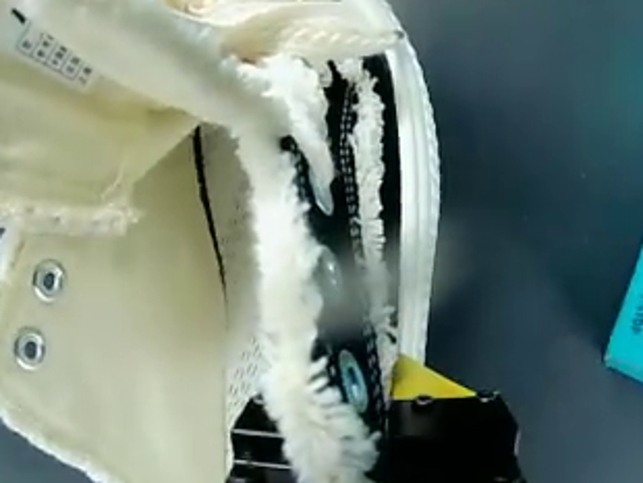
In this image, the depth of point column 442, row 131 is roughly 9.2 inches.
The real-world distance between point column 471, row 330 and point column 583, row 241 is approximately 3.6 inches.
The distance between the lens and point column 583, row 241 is 9.2 inches.
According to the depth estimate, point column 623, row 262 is 9.2 inches from the camera.
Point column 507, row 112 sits 9.3 inches from the camera.
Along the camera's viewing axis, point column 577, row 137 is 9.3 inches out.
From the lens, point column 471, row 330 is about 9.0 inches away.
